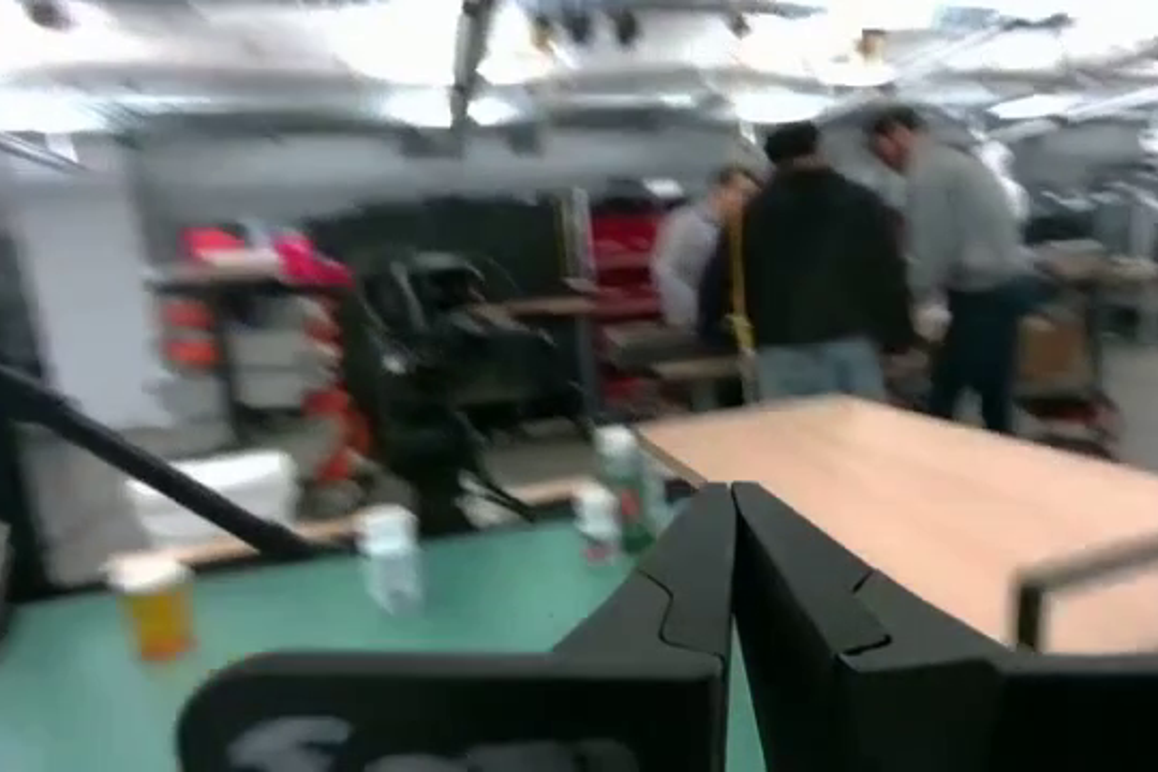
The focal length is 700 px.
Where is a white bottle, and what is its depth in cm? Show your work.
Position in the image: (387, 524)
Endpoints: (385, 506), (394, 613)
Apparent size = sqrt((394 - 385)^2 + (613 - 506)^2) = 107 px
Actual size ≈ 9.0 cm
Distance = focal length * actual size / apparent size = 700 * 9.0 / 107 = 58.9 cm
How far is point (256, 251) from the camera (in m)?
2.55
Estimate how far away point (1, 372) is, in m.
0.58
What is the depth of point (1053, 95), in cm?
446.6
